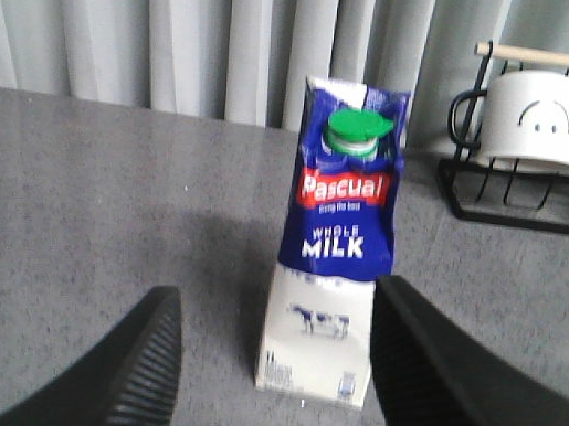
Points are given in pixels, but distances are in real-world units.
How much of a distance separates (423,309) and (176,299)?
49 millimetres

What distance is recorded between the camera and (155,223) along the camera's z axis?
529mm

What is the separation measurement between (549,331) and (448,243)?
0.13 meters

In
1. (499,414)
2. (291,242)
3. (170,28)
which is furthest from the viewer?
(170,28)

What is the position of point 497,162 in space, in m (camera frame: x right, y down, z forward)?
(0.226, -0.054, 0.573)

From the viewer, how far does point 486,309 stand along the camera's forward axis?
0.48 metres

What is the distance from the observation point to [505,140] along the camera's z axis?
1.734 ft

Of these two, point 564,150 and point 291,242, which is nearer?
point 291,242

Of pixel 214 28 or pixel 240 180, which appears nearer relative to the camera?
pixel 240 180

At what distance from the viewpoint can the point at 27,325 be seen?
405 mm

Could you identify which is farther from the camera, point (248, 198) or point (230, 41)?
point (230, 41)

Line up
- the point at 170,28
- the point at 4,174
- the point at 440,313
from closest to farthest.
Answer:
the point at 440,313
the point at 4,174
the point at 170,28

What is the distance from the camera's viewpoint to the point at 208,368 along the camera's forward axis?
0.39 metres

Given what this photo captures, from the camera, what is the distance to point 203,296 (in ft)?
1.47

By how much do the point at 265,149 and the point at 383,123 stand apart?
41.2 centimetres

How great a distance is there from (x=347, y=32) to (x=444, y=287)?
14.11 inches

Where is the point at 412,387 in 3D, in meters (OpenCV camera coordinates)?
(0.021, 0.029, 0.091)

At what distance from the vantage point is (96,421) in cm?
7.1

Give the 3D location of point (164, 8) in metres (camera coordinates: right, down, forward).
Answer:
(-0.152, -0.259, 0.676)

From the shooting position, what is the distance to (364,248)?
312mm

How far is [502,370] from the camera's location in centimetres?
8.0

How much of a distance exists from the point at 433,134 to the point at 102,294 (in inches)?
19.97

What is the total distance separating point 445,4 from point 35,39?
0.55 m
